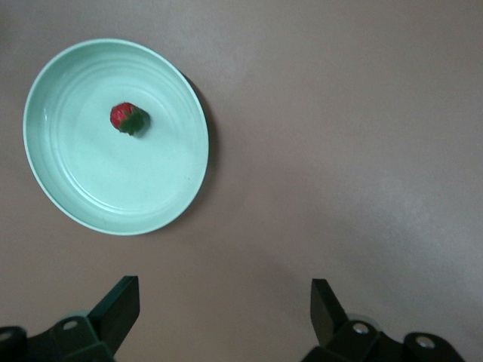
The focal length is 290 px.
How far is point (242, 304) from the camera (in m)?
0.346
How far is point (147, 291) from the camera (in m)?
0.355
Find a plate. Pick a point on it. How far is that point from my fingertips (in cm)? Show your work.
Where the fingertips would meet: pixel (225, 294), depth ~ 16.4 cm
Plate: pixel (113, 177), depth ~ 32.6 cm
Ahead = object depth - fingertip depth = 32.6 - 16.4 = 16.2 cm
Right of the fingertips ~ -13.5 cm
Down from the fingertips ~ -7.0 cm
Straight-line distance = sqrt(ahead**2 + right**2 + down**2) = sqrt(16.2**2 + (-13.5)**2 + (-7.0)**2) = 22.2 cm
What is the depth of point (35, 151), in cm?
31.1
